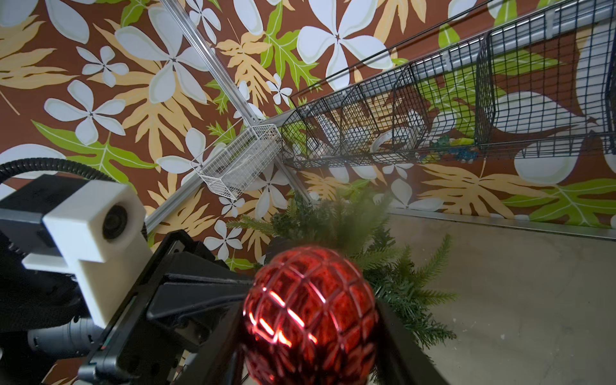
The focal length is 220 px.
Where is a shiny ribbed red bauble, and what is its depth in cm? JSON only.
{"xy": [311, 316], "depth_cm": 6.8}
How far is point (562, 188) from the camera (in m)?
0.416
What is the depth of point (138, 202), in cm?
13.0
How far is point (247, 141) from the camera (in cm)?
82.4
